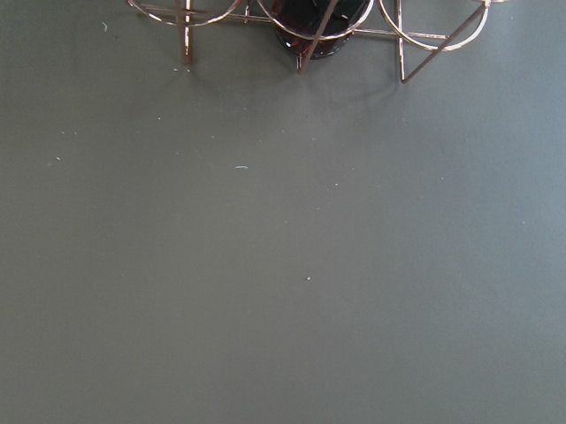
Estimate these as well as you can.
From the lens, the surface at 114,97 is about 31 cm away.
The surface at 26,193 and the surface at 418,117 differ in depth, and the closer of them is the surface at 26,193.
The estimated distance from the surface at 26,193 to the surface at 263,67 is 20 cm.
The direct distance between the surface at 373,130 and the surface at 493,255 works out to 15 cm.
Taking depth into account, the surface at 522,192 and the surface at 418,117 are 11 cm apart.
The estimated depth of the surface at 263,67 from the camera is 33 cm.
